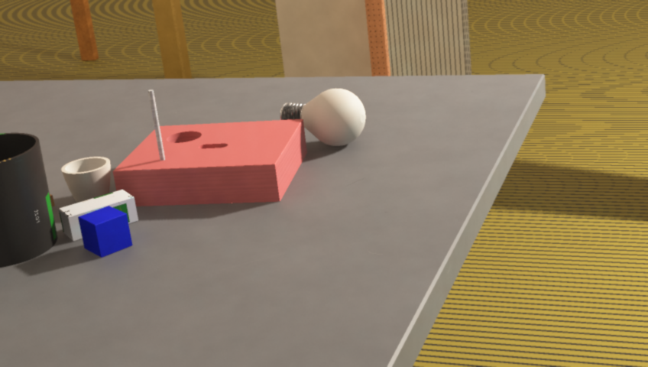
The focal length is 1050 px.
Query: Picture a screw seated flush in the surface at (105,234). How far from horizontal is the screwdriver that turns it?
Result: Around 0°
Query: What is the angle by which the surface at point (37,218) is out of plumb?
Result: Around 1°
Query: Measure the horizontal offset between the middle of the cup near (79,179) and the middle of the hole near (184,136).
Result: Around 10.2 centimeters
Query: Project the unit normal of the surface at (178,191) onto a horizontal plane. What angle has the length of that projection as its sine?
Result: Around 90°
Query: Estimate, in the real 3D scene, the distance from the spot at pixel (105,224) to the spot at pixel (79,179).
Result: Around 12.6 centimeters
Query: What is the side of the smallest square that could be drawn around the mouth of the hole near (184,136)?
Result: Around 3.5 centimeters
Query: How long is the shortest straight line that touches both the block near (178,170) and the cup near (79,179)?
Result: Around 1.4 centimeters
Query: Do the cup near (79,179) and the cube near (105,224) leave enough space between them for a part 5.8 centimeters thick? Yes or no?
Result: Yes
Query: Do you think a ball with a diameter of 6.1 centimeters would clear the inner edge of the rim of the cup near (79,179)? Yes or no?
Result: No
